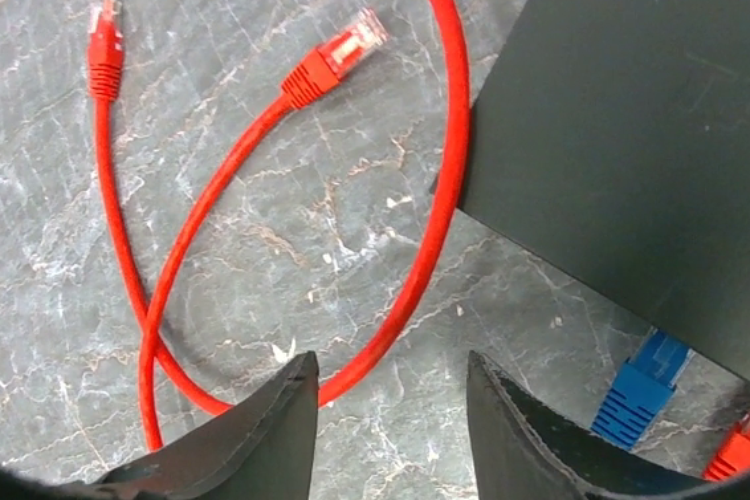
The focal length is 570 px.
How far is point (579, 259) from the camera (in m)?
0.139
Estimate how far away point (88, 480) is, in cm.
27.9
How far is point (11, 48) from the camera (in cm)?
29.7
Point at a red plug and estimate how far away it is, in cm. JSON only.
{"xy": [335, 56], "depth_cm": 18.5}
